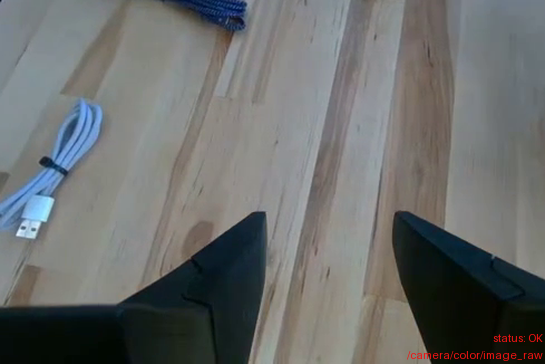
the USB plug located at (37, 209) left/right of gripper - left
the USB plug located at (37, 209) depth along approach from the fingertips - 12 centimetres
